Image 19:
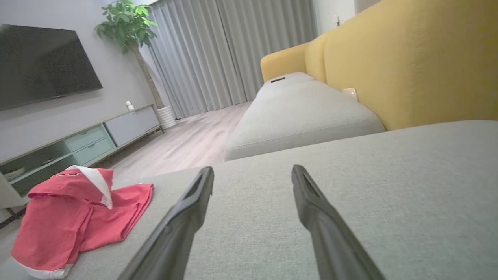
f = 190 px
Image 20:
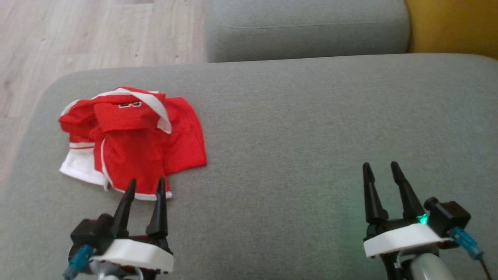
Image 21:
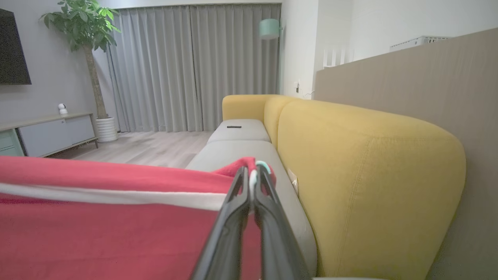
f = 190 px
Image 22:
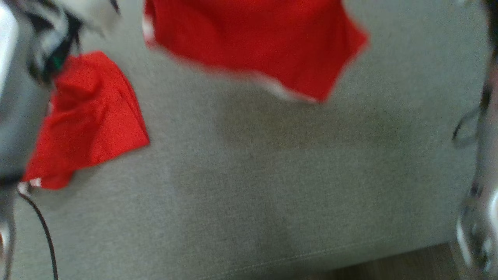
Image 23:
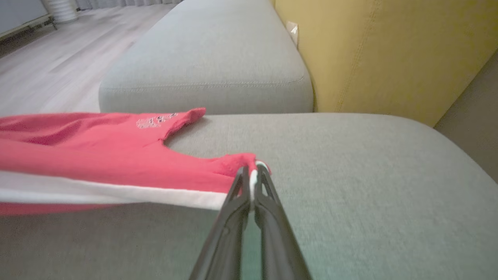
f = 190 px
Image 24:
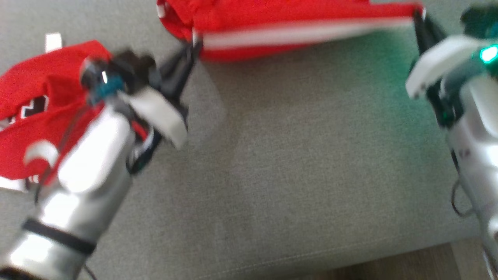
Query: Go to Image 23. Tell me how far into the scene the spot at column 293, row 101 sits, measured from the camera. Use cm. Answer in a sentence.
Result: The distance from the camera to the spot at column 293, row 101 is 49.5 cm.
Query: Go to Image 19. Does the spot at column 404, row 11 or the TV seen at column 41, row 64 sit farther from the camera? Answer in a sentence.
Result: Of the spot at column 404, row 11 and the TV seen at column 41, row 64, the one sitting further away is the TV seen at column 41, row 64.
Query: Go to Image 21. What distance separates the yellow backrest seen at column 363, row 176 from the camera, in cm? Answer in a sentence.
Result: The camera's distance to the yellow backrest seen at column 363, row 176 comes out to 43.5 cm.
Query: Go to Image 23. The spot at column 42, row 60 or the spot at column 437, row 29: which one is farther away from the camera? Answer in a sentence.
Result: Of the spot at column 42, row 60 and the spot at column 437, row 29, the one with the larger depth is the spot at column 42, row 60.
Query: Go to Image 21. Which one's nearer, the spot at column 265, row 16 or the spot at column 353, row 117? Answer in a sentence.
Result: Of the spot at column 265, row 16 and the spot at column 353, row 117, nearest the camera position is the spot at column 353, row 117.
